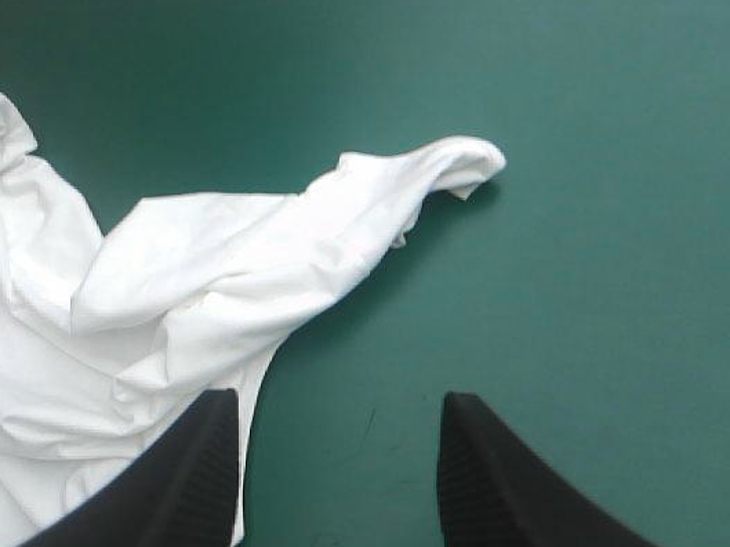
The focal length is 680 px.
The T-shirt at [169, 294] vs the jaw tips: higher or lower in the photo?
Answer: Higher.
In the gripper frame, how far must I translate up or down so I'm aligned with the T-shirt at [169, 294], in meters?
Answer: 0.106 m down.
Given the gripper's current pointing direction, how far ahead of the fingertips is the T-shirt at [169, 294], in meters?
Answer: Approx. 0.308 m.
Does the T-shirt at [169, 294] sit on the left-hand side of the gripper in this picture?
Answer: Yes
